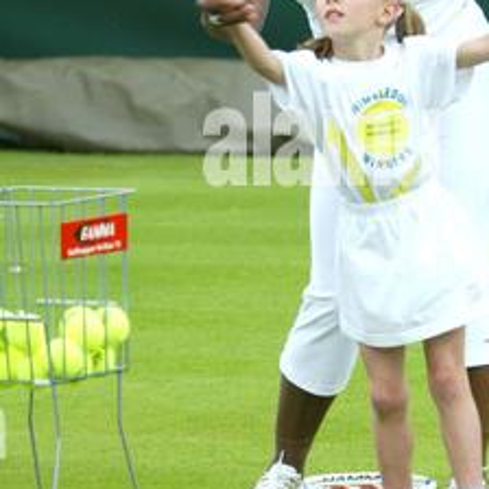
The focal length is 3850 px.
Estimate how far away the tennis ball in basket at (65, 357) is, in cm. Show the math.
Opposite edges: (68, 338), (68, 378)
True size ≈ 7.9 cm
Size in pixels = 378 − 338 = 40 px
Distance from the camera = focal length × true size / size in pixels = 3850 × 7.9 / 40 = 760.4 cm
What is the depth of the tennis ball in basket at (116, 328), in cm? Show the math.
Opposite edges: (108, 304), (120, 347)
True size ≈ 8.7 cm
Size in pixels = √((120 − 108)² + (347 − 304)²) = 45 px
Distance from the camera = focal length × true size / size in pixels = 3850 × 8.7 / 45 = 744.3 cm
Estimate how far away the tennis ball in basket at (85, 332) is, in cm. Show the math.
Opposite edges: (86, 306), (86, 351)
True size ≈ 8.9 cm
Size in pixels = 351 − 306 = 45 px
Distance from the camera = focal length × true size / size in pixels = 3850 × 8.9 / 45 = 761.4 cm
